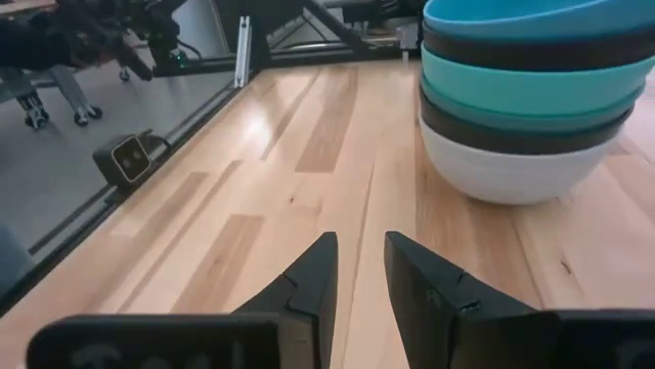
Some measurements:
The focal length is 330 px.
Tell me how far into the scene point (x=526, y=130) sits, measured from the camera. (Unit: mm) No need to be exact. Answer in JSON. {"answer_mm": 211}
Could you estimate how far point (x=490, y=212) is from the camera (mm)? No need to be exact. Answer in JSON. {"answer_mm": 286}
For this image, determine the depth of point (x=303, y=109). (Unit: mm) No need to be exact. Answer in JSON. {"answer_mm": 521}
